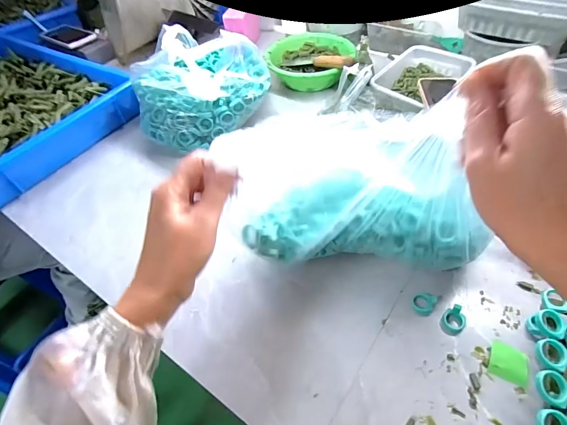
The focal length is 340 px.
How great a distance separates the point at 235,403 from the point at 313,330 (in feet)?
0.38

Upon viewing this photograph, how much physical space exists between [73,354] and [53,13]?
117.1 centimetres

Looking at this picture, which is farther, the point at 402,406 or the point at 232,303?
the point at 232,303

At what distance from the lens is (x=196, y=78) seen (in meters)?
0.59

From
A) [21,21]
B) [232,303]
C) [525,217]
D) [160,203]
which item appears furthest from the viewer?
[21,21]

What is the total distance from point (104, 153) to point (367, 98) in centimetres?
52.1

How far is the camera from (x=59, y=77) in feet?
2.73

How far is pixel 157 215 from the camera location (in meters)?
0.28

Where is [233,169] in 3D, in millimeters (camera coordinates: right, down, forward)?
(-44, -39, 307)

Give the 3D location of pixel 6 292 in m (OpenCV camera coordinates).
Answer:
(-1.048, 0.303, 1.349)

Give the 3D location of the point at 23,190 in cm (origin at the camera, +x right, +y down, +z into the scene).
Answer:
(-45.1, -3.9, 61.6)

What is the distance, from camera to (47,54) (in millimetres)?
885

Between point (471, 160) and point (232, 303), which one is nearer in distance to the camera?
point (471, 160)

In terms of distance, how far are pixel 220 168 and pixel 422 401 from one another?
0.32 m

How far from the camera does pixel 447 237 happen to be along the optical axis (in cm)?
35.2

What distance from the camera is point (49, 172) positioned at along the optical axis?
0.65 m

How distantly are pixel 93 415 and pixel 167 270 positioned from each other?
10.1cm

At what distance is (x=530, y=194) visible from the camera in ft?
0.61

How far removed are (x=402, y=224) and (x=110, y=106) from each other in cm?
62.2

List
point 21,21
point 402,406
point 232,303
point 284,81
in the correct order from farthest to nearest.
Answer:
point 21,21
point 284,81
point 232,303
point 402,406

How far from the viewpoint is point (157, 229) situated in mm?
277

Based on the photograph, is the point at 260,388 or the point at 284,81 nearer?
the point at 260,388

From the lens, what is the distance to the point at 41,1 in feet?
3.44
